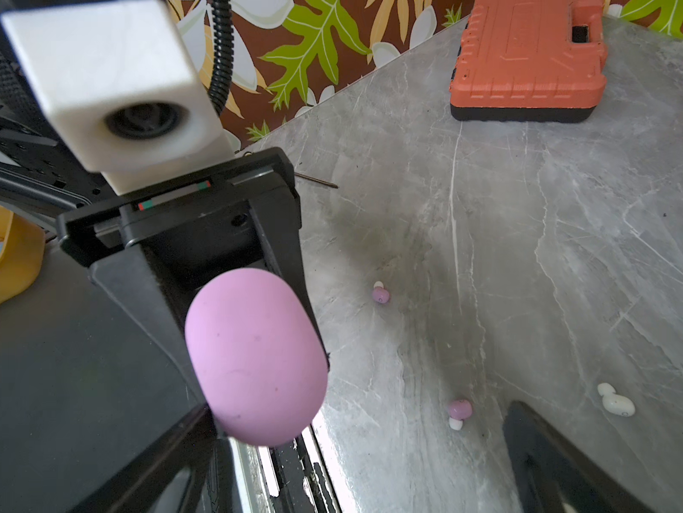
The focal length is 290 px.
The depth of the spot at pixel (342, 463) is 29 cm.
The pink earbuds near (459, 408) has a depth from the camera of 27 cm.
The distance of the pink earbuds near (459, 408) from the spot at pixel (342, 463) is about 13 cm.
Measured from the camera, the spot at pixel (491, 182) is 39 cm away.
From the lens, the spot at pixel (178, 458) is about 8 cm away.
Between the spot at pixel (629, 425) and the spot at pixel (502, 320), the distance is 12 cm.
In camera coordinates, the spot at pixel (502, 320) has a depth of 30 cm.
